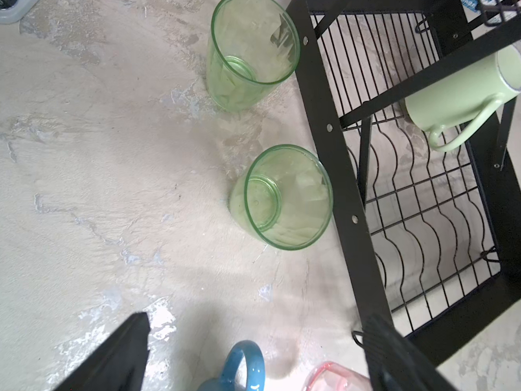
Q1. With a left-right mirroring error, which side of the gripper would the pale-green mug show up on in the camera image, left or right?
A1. left

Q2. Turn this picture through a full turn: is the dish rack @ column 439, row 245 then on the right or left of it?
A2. right

